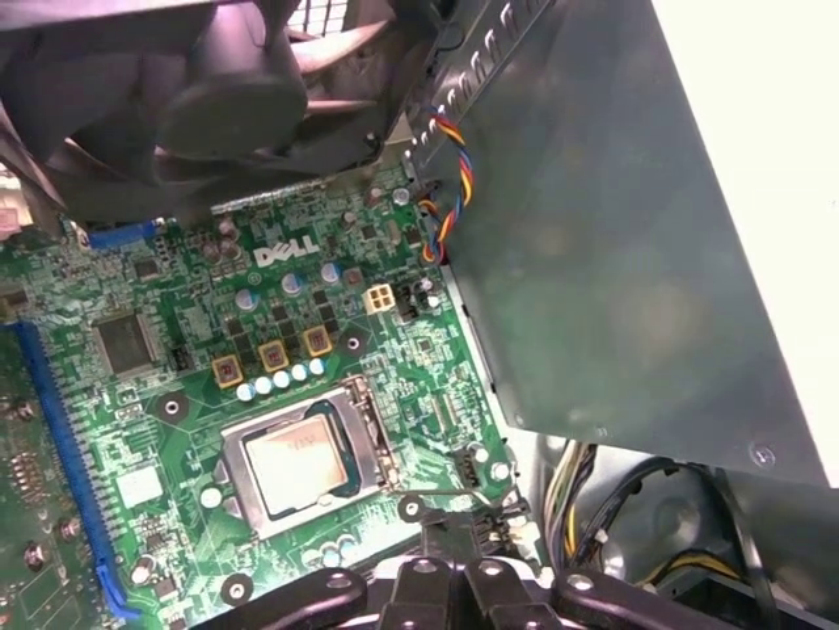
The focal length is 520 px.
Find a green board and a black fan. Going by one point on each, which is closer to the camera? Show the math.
Green board: at (152, 462), depth ~ 19.7 cm
Black fan: at (181, 110), depth ~ 11.0 cm
Depths: 11.0 < 19.7
Answer: black fan
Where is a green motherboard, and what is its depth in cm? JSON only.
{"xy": [266, 374], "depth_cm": 21.1}
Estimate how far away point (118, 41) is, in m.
0.091
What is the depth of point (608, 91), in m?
0.125
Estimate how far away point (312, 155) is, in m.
0.167
